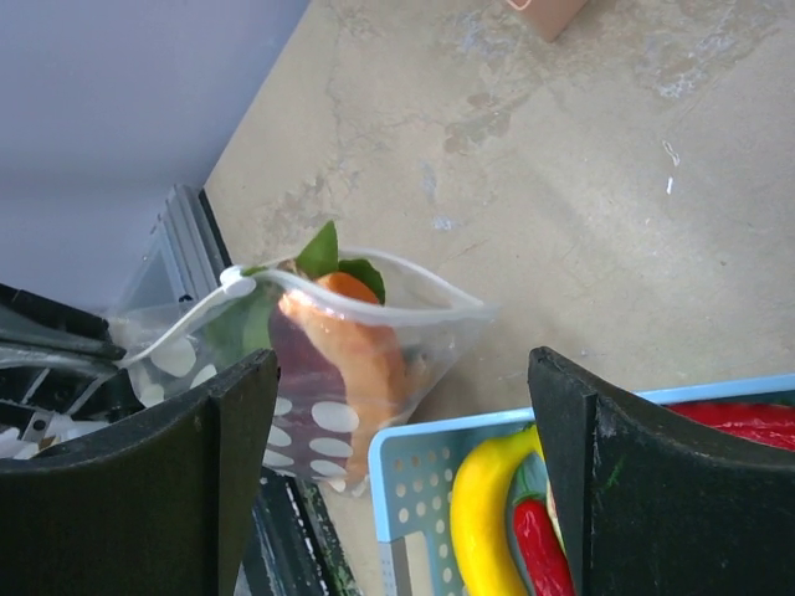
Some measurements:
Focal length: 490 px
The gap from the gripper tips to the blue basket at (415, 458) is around 18 cm.
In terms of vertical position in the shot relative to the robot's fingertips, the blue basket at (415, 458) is further down.
